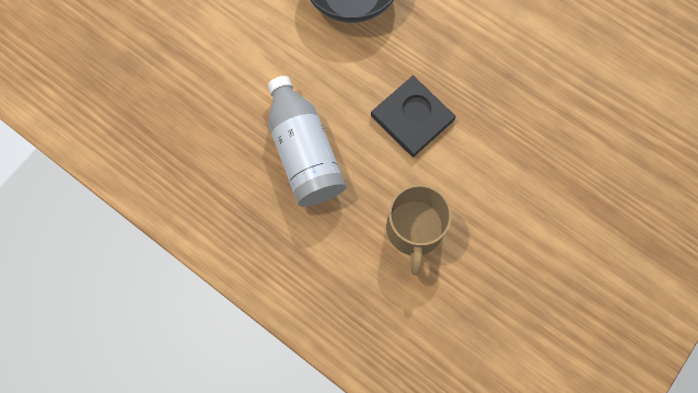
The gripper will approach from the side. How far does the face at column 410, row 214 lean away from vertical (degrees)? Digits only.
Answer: 90
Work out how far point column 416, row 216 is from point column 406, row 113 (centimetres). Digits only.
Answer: 14
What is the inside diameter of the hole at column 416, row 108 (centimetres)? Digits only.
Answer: 4
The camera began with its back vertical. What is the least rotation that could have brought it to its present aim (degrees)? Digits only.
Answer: 75
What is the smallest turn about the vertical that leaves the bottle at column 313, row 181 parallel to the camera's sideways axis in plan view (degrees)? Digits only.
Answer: 69
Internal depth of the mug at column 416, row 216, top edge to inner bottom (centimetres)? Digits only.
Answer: 7
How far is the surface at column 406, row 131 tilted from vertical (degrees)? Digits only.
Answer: 90
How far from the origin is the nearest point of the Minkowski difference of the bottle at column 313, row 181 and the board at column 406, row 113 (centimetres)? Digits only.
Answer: 7
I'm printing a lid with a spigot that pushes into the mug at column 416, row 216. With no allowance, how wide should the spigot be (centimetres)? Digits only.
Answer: 7
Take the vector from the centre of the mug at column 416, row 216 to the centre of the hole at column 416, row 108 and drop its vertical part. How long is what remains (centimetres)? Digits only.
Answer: 15
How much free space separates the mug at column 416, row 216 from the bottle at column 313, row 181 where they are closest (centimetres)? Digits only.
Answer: 6
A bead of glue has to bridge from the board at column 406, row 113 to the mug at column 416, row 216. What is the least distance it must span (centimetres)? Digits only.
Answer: 6
